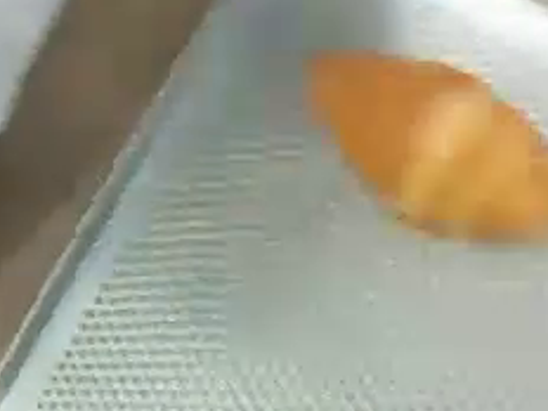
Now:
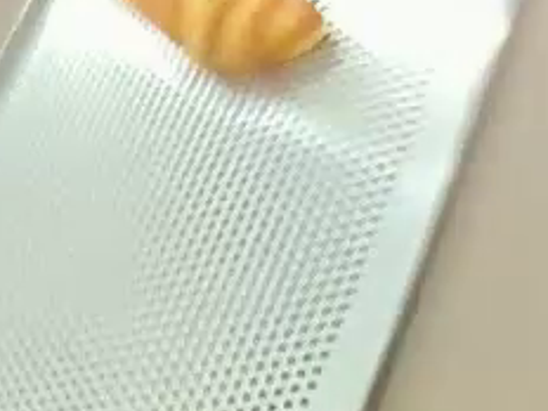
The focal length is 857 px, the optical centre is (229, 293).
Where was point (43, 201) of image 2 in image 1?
[192, 340]
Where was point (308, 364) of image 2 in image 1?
out of view
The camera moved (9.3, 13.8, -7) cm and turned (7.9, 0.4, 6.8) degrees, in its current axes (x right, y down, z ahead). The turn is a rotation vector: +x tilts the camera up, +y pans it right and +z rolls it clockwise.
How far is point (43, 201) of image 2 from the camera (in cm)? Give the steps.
In image 1: (192, 340)
Lens distortion: small
With the camera's turn undone = (192, 340) rotated by (-7.9, -0.4, -6.8) degrees = (198, 464)
Parallax in y = 464 - 201 = 263 px
Pixels from centre = 464 - 293 = 171 px
Depth = (focal length * move down - pixels from centre * move ahead) / parallax = (857 * 13.8 - 171 * (-7)) / 263 = (11826.6 - (-1197)) / 263 = 13023.6 / 263 = 49.5 cm
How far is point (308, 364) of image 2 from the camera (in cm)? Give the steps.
In image 1: out of view, so can't triangulate
Estimated depth ~ 40.4 cm
